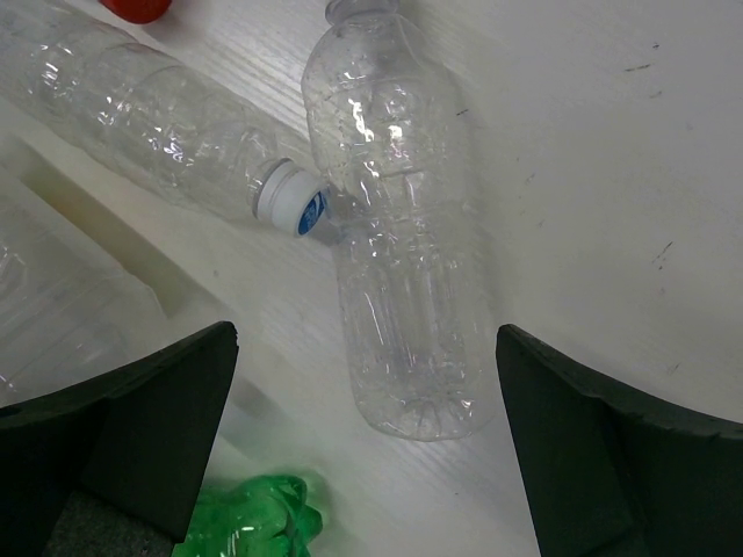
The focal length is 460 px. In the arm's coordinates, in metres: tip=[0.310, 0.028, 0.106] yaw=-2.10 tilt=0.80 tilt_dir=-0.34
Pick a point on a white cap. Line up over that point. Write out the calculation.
White cap: at (290, 205)
Where the gripper would land: (404, 298)
Gap right in the picture ≈ -0.046 m
Gap up in the picture ≈ 0.045 m
Picture right, in the arm's axes = (cos(yaw), sin(yaw)) = (cos(-2.10), sin(-2.10)) = (-0.505, -0.863)
Picture up, in the arm's axes = (-sin(yaw), cos(yaw)) = (0.863, -0.505)
Move = gap right × picture right + gap up × picture up = -0.046 × (-0.505, -0.863) + 0.045 × (0.863, -0.505) = (0.062, 0.017) m
Target = tip + move = (0.310, 0.028) + (0.062, 0.017) = (0.372, 0.045) m
Distance to move = √(0.062² + 0.017²) = 0.064 m
Lined up before the move (within 0.02 m)? 0.064 ≥ 0.02, so no
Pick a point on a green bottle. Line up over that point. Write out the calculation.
Green bottle: at (261, 519)
Where the gripper would land: (404, 298)
Gap right in the picture ≈ -0.068 m
Gap up in the picture ≈ -0.112 m
Picture right, in the arm's axes = (cos(yaw), sin(yaw)) = (cos(-2.10), sin(-2.10)) = (-0.505, -0.863)
Picture up, in the arm's axes = (-sin(yaw), cos(yaw)) = (0.863, -0.505)
Move = gap right × picture right + gap up × picture up = -0.068 × (-0.505, -0.863) + (-0.112) × (0.863, -0.505) = (-0.062, 0.115) m
Target = tip + move = (0.310, 0.028) + (-0.062, 0.115) = (0.248, 0.143) m
Distance to move = √((-0.062)² + 0.115²) = 0.131 m
Lined up before the move (within 0.02 m)? 0.131 ≥ 0.02, so no
